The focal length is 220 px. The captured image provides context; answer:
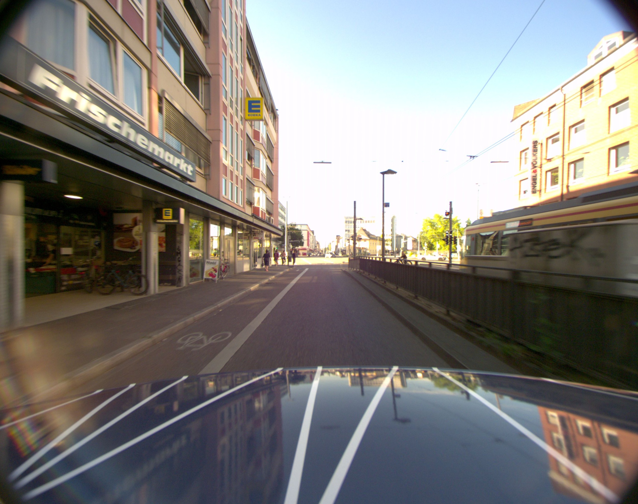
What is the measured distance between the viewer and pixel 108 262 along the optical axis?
8.15m

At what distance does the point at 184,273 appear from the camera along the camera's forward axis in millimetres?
8821

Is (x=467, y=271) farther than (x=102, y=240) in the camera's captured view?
No

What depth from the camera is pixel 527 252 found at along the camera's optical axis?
2.58m

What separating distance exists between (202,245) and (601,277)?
11.4 meters

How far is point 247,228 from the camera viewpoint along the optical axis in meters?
13.9

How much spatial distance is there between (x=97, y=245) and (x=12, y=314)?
5.67 m

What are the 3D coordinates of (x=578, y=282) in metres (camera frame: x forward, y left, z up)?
(2.05, -2.36, -0.26)

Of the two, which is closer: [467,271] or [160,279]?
[467,271]

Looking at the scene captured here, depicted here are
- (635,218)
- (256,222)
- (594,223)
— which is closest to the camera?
(635,218)

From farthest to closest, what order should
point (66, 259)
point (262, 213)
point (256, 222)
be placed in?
1. point (262, 213)
2. point (256, 222)
3. point (66, 259)

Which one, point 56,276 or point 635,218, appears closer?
point 635,218

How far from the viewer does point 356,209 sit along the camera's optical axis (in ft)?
72.5

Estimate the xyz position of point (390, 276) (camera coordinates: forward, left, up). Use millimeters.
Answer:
(7484, -2338, -747)

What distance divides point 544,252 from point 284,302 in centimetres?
635

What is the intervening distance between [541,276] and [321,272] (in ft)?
51.4

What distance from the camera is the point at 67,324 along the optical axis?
4.71 meters

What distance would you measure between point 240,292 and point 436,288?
7108mm

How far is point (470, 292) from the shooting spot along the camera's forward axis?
3.35 m

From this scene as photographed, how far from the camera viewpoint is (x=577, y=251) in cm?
207

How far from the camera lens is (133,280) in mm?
7015

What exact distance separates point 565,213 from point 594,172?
18.6 m

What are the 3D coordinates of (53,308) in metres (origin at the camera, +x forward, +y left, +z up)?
(6.03, 7.20, -1.45)
